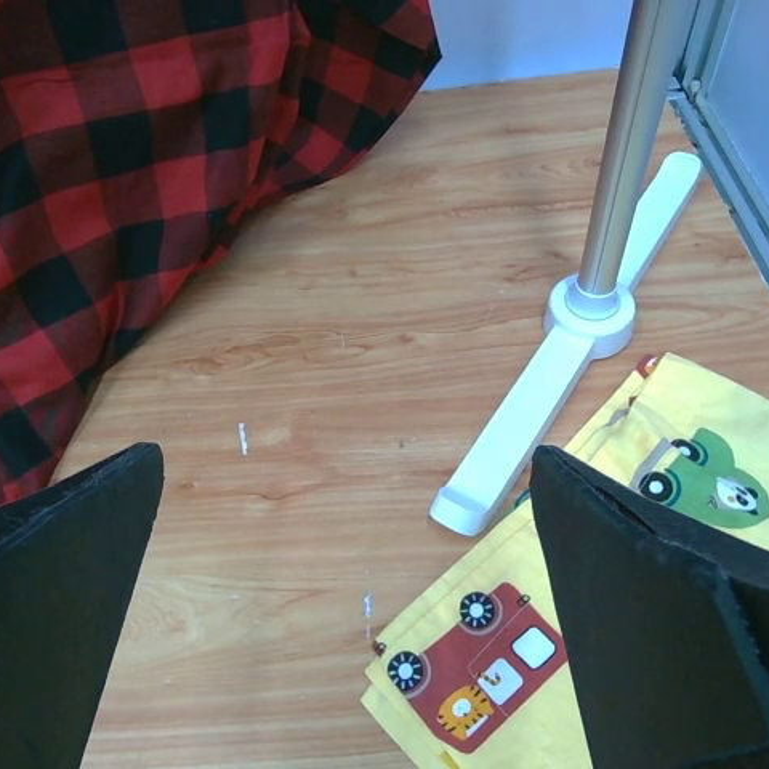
The red cloth at (66, 156) appears at a camera distance of 39.8 cm.
Straight-line range from the fingertips to the yellow cloth at (753, 471): 30.2 cm.
Laterally, the red cloth at (66, 156) lies away from the gripper tips by 18.9 cm to the left.
